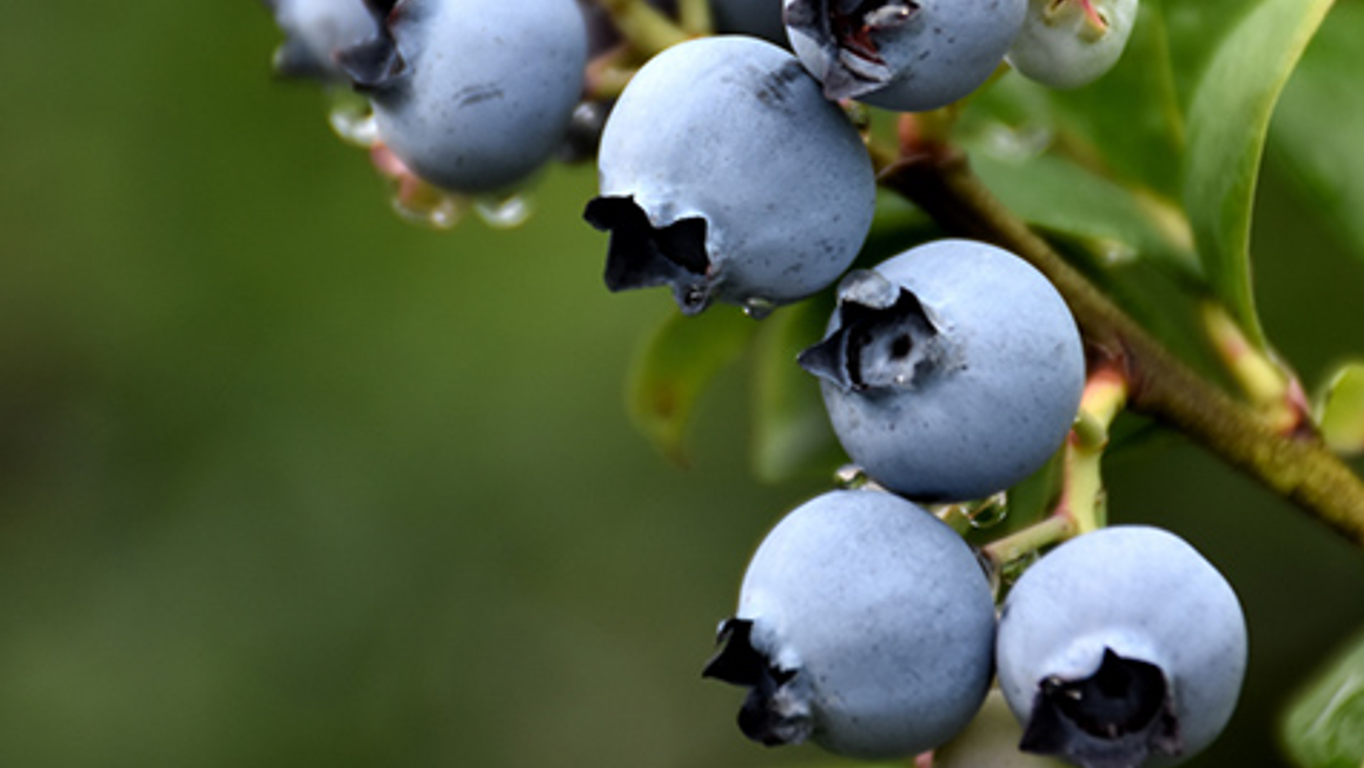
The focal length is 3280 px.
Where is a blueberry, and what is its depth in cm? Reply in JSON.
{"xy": [861, 629], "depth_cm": 16.4}
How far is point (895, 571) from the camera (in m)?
0.166
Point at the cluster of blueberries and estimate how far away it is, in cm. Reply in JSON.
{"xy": [792, 170], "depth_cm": 16.8}
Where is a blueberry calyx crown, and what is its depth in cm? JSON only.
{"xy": [852, 12], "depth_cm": 16.6}
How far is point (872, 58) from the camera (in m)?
0.166
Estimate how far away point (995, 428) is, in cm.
16.6
